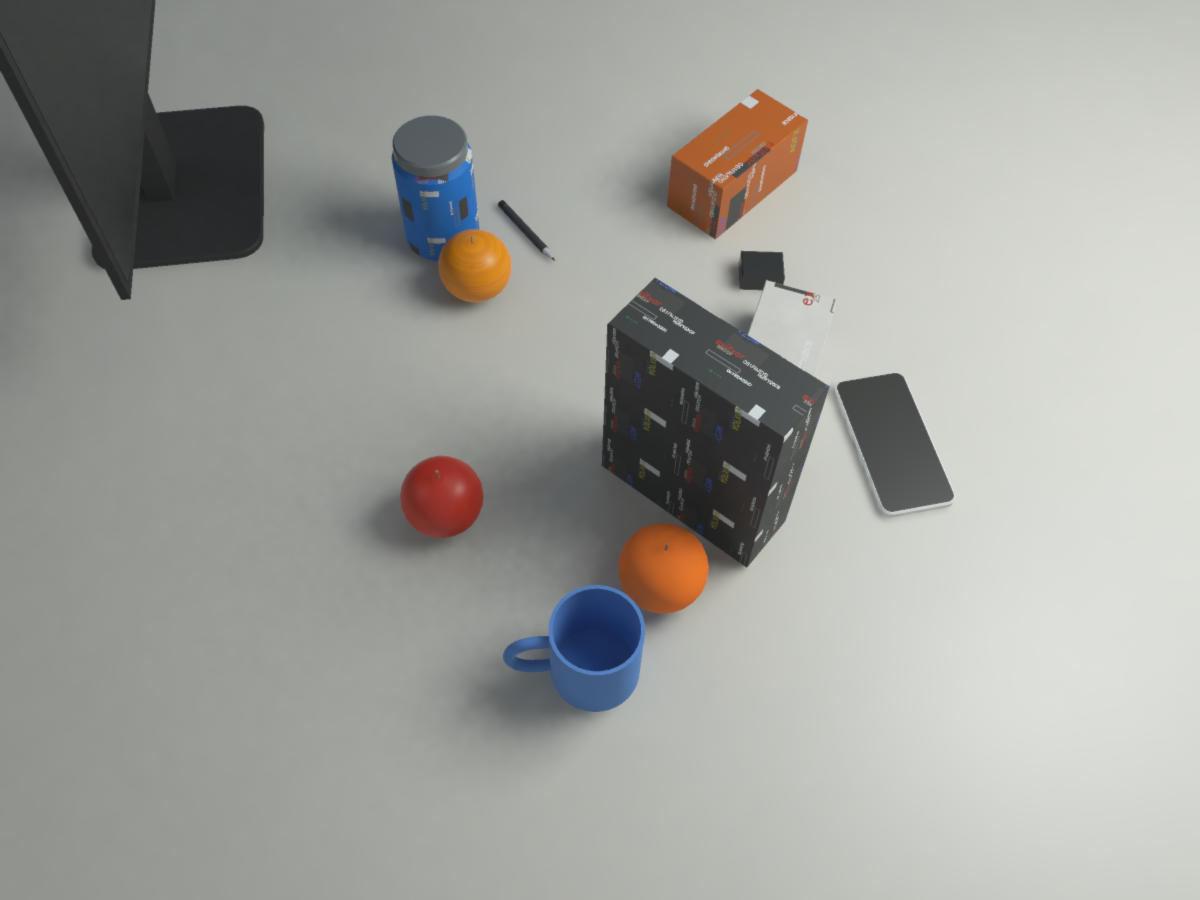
What's the distance to the spot at [40, 83] from the camera position (cm)?
81.7
From this vantage point, how far off is the phone at [893, 445] (cm)?
105.5
What distance separates the pen at [525, 228] from the camera (cm)?
118.6
Tell me how much more distant the spot at [76, 234] is than the spot at [506, 609]. (Unit: cm)
21.1
Which is farther away in this picture, the block at [760, 269] or the box at [705, 419]?
block
Which one's nearer, the spot at [235, 708] or the spot at [148, 19]?
spot at [235, 708]
What's the distance to the spot at [197, 206] from the camera position (cm)?
119.2
Compute the depth of the spot at [687, 168] in camera coordinates. (Unit: cm)
115.0
